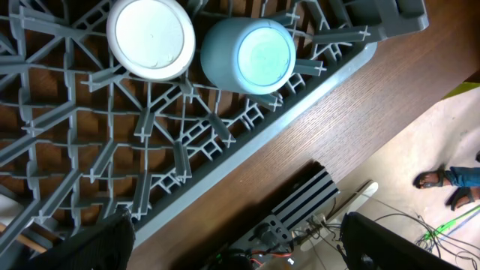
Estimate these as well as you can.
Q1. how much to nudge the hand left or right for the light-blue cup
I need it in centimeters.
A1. Right 0.7 centimeters

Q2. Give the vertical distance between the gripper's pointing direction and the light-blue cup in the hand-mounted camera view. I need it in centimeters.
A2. Up 5.0 centimeters

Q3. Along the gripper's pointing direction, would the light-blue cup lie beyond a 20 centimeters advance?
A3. No

